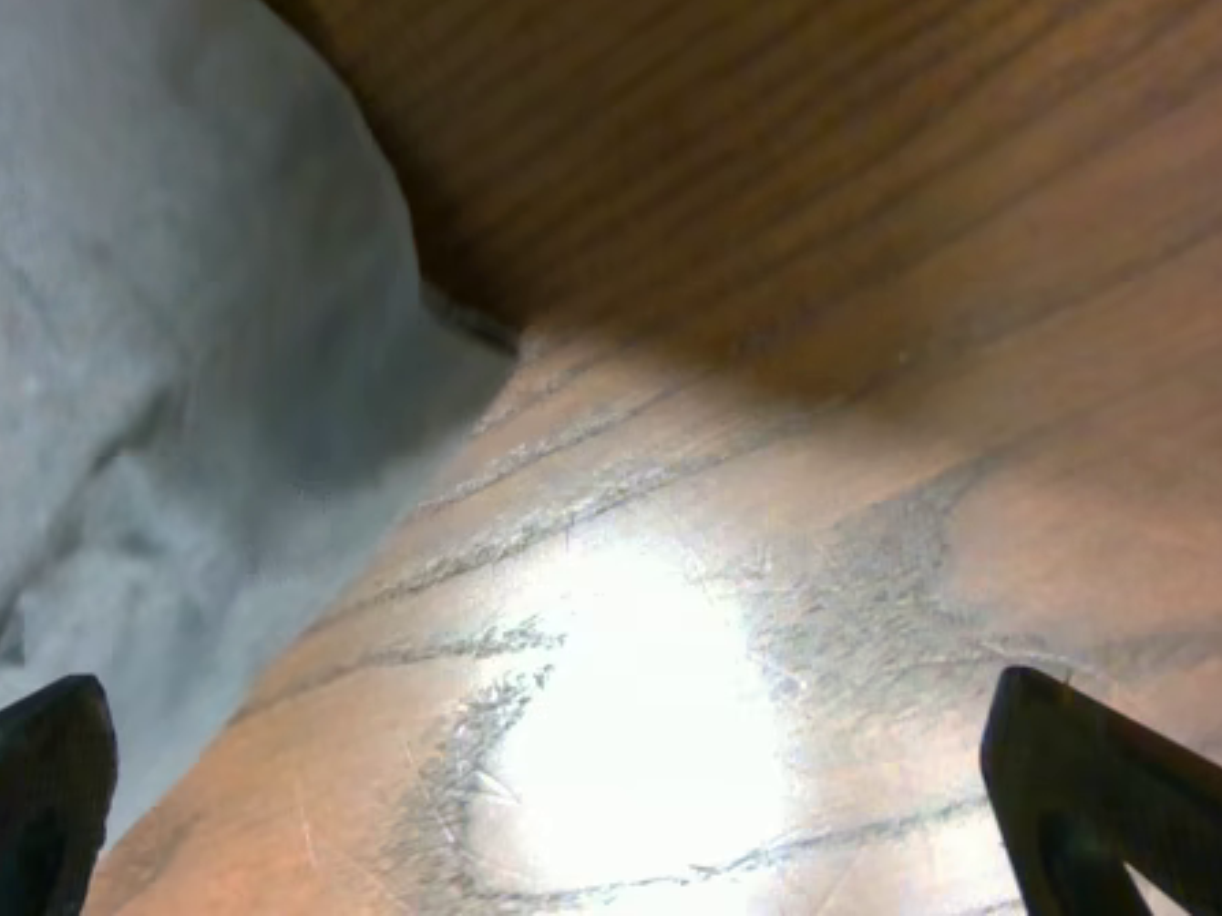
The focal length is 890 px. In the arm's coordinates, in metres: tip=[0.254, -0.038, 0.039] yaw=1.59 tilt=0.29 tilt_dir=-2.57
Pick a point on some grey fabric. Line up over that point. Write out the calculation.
Grey fabric: at (77, 386)
Spot straight below the gripper: (592, 573)
Offset right in the image ≈ -0.091 m
Offset up in the image ≈ 0.029 m
Image right, in the arm's axes = (cos(yaw), sin(yaw)) = (cos(1.59), sin(1.59)) = (-0.019, 1.000)
Image up, in the arm's axes = (-sin(yaw), cos(yaw)) = (-1.000, -0.019)
Move = offset right · image right + offset up · image up = -0.091 · (-0.019, 1.000) + 0.029 · (-1.000, -0.019) = (-0.027, -0.092) m
Goal = tip + move = (0.254, -0.038) + (-0.027, -0.092) = (0.227, -0.130) m
Length of the move = √((-0.027)² + (-0.092)²) = 0.096 m
Lined up before the move (within 0.02 m)? 0.096 ≥ 0.02, so no
